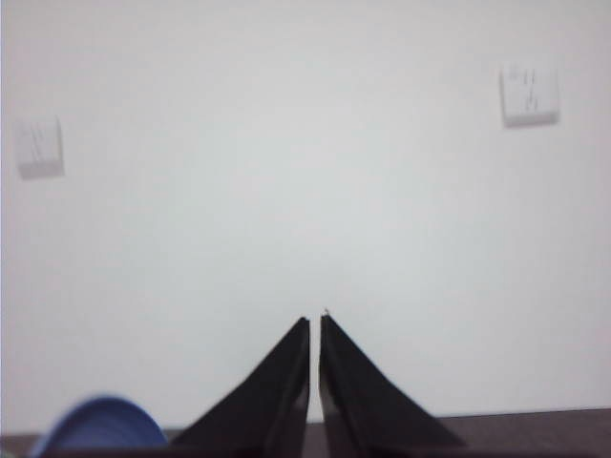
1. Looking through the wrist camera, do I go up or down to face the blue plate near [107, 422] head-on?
Down.
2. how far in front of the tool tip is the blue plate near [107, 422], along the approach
~176 mm.
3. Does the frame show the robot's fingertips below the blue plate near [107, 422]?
No.
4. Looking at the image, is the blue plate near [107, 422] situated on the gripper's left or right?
Left.
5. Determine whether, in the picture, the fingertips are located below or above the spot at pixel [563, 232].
Below.
